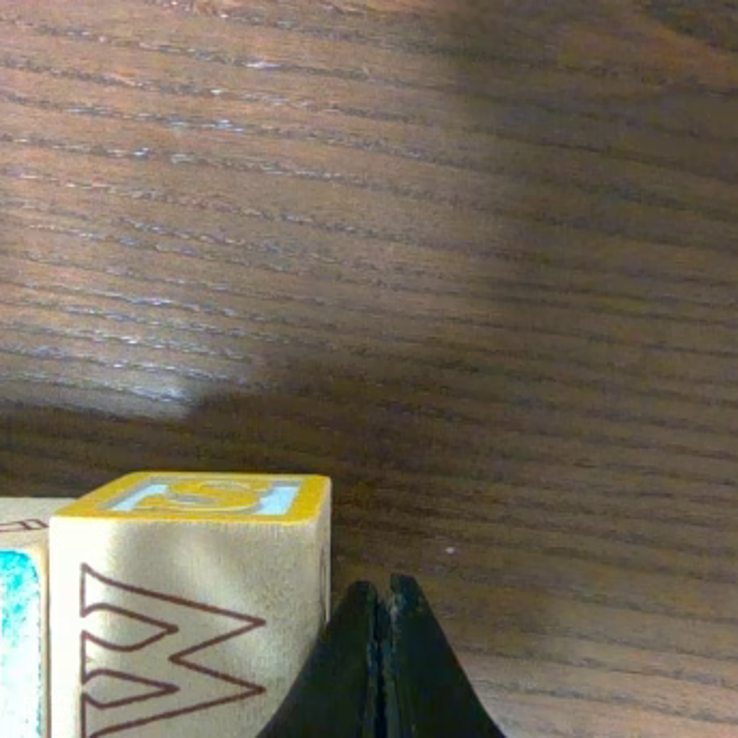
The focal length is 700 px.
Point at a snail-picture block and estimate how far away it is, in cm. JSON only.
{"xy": [187, 554], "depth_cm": 7.9}
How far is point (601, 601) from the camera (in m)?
0.107
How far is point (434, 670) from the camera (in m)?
0.070
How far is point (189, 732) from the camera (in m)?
0.079
